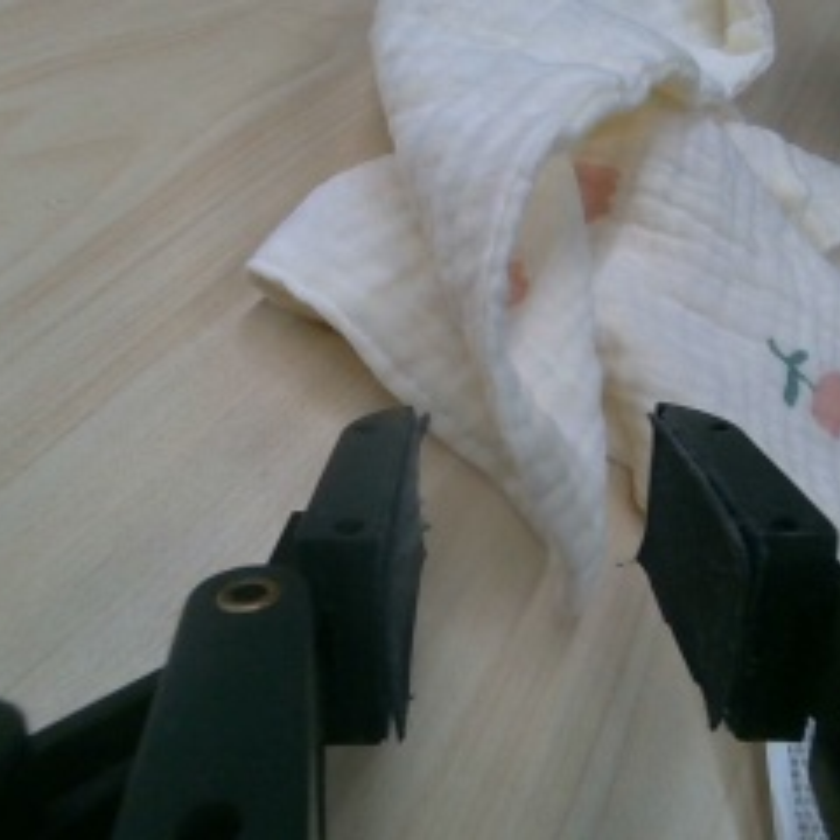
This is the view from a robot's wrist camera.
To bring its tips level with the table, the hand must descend 1.3 inches.
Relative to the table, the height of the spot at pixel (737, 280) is 1.0 inches.
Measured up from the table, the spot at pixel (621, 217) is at 1.1 inches.
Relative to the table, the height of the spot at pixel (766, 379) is 0.8 inches.
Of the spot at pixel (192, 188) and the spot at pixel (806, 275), the spot at pixel (192, 188) is lower.
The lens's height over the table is 4.8 inches.
